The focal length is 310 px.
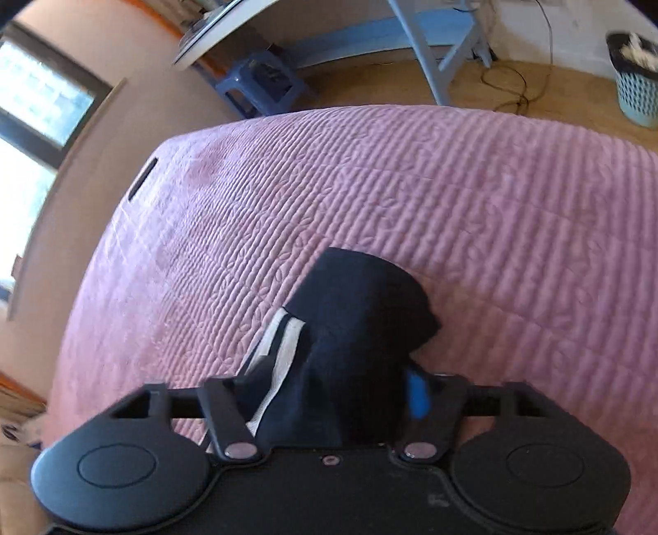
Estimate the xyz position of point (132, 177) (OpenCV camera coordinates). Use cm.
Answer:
(-121.3, -65.1, 146.9)

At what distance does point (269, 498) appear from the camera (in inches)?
1.74

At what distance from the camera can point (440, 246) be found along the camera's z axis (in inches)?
6.79

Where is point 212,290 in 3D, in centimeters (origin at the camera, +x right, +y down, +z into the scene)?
(-12.3, 0.5, 29.5)

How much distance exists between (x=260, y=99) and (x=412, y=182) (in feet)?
4.96

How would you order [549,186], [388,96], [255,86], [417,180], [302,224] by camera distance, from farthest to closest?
[255,86]
[388,96]
[302,224]
[417,180]
[549,186]

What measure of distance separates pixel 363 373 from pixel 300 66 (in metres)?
1.83

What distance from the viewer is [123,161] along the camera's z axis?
1.41m

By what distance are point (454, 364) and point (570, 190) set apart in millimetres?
125

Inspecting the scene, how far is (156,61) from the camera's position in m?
1.25

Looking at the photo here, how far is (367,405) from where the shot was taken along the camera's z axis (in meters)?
0.12

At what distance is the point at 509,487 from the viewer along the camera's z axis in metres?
0.04

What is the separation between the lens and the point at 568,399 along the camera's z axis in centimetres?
10.3

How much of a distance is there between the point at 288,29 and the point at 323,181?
1.78 m

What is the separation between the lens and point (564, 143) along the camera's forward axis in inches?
5.63

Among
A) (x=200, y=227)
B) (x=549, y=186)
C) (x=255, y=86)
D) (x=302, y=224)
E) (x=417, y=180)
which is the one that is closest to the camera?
(x=549, y=186)

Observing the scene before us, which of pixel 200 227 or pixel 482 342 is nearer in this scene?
pixel 482 342

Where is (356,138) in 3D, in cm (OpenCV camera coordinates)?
(2.1, -13.4, 25.8)

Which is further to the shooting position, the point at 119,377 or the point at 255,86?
the point at 255,86

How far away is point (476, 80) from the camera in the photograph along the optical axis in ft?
2.87

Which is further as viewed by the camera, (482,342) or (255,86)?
(255,86)

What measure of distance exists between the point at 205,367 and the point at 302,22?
1.81 meters

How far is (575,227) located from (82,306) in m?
1.26
